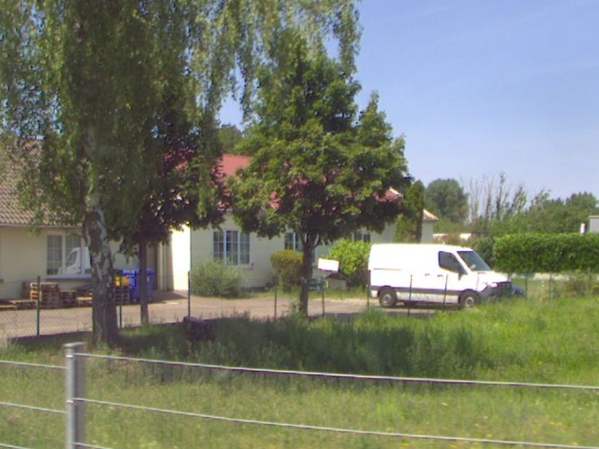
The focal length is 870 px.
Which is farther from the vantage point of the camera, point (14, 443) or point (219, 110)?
point (219, 110)

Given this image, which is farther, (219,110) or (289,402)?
(219,110)

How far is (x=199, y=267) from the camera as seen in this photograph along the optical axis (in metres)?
37.5

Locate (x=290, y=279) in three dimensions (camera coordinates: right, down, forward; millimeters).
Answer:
(-477, 2390, 39725)

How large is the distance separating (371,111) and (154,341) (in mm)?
12378

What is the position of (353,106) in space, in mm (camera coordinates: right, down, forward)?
(1432, -3153, 25057)

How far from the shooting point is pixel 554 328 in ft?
78.3

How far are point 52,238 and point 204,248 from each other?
822 cm

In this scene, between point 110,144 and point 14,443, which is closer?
point 14,443

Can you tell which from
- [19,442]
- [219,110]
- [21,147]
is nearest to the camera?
[19,442]

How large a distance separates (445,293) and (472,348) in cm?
859

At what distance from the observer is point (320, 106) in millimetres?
24982

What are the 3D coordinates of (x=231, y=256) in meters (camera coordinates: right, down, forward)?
(-3.17, 1.41, 39.64)

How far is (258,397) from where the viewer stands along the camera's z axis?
11.7 metres

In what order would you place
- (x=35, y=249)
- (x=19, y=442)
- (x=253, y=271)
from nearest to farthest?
(x=19, y=442)
(x=35, y=249)
(x=253, y=271)

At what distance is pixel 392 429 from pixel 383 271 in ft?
79.6

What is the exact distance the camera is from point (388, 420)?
10055 millimetres

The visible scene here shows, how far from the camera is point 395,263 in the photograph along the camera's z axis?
109ft

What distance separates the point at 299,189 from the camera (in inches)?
1102

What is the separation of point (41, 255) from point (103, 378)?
19.7 m

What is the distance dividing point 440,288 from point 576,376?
16029 millimetres

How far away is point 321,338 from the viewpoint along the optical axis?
16.5m

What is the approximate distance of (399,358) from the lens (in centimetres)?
1536
